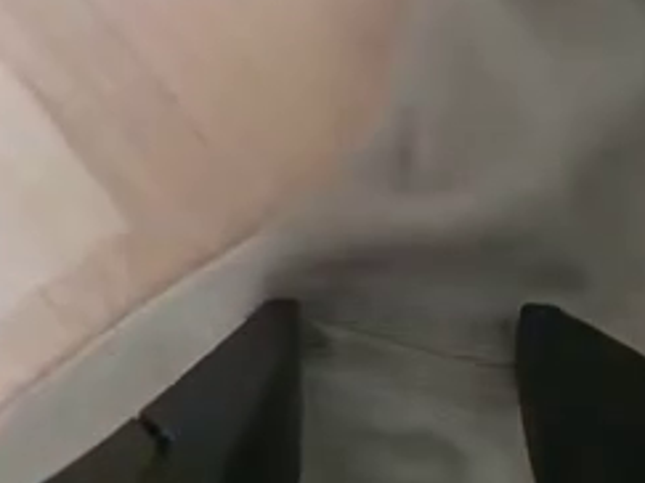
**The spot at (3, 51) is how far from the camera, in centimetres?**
Roughly 12.2 cm from the viewpoint.

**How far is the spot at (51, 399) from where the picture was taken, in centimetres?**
Maybe 14.0 cm.

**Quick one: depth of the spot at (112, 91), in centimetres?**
Roughly 12.4 cm.

